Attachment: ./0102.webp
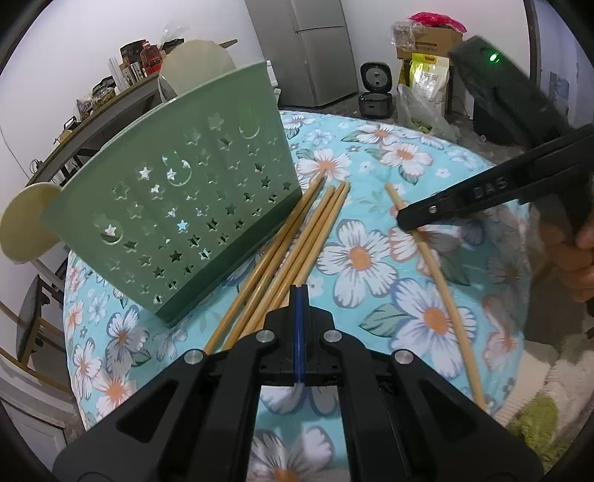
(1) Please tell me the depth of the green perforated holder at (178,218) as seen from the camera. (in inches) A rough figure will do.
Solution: 6 in
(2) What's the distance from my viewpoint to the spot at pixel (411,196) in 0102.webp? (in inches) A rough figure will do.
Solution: 8 in
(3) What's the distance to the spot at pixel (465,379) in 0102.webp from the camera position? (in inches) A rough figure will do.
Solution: 4 in
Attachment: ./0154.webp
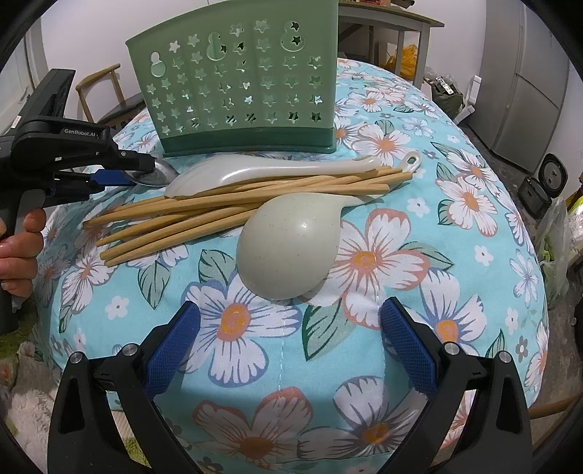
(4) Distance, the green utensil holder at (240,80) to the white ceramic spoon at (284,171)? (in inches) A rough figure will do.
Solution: 4 in
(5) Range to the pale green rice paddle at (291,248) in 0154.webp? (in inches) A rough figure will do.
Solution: 4 in
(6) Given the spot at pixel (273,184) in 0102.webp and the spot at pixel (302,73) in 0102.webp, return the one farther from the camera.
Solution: the spot at pixel (302,73) in 0102.webp
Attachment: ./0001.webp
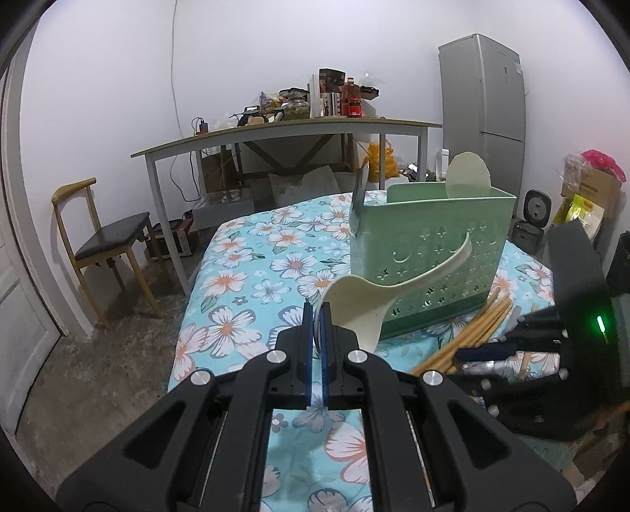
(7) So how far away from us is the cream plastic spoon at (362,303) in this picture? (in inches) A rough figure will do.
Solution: 6 in
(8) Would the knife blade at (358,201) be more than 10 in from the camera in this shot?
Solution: no
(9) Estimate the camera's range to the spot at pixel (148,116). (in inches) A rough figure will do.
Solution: 53 in
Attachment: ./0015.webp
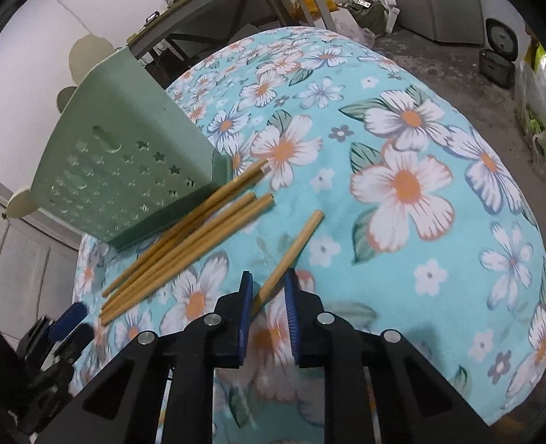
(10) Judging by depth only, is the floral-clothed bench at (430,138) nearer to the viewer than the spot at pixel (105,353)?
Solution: yes
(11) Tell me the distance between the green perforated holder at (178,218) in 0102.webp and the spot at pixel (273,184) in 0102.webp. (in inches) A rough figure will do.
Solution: 3 in
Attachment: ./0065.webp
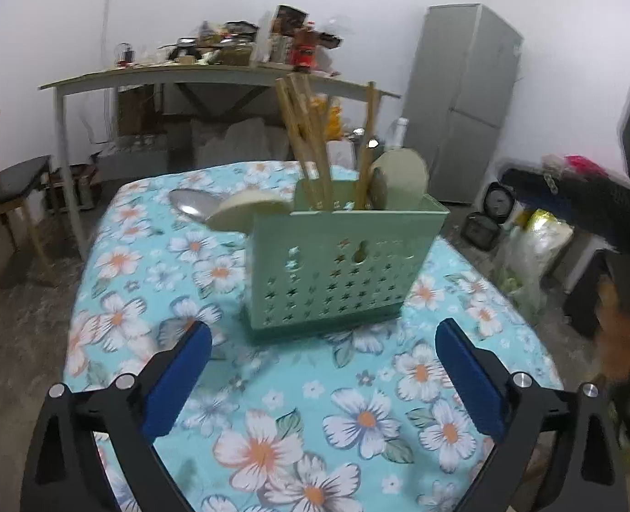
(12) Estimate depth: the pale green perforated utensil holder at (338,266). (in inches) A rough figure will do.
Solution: 9 in
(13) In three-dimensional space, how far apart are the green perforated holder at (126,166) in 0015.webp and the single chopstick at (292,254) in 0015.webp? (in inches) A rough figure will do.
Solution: 5 in
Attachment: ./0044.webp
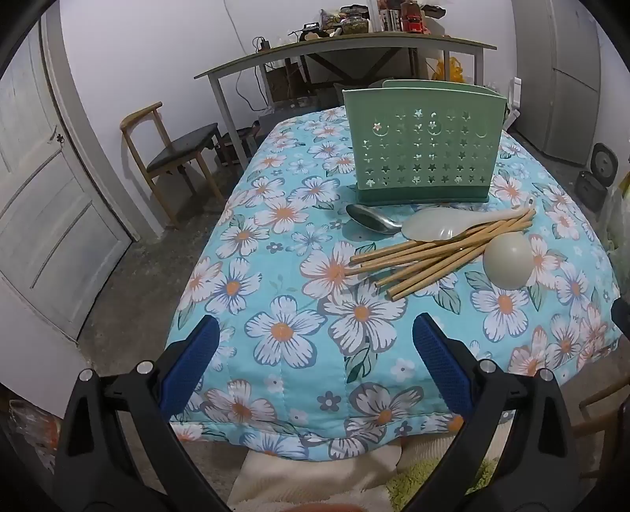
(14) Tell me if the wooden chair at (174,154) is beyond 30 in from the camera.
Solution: yes
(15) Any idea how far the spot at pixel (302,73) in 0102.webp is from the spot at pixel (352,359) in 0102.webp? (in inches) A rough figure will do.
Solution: 83 in
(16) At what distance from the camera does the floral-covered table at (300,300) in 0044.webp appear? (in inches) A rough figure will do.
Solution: 9 in
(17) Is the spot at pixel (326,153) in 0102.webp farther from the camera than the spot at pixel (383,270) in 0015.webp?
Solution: yes
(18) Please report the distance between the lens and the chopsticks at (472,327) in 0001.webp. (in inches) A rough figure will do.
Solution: 9 in
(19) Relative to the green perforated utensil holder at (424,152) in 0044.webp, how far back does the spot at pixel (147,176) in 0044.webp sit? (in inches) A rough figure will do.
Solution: 29 in
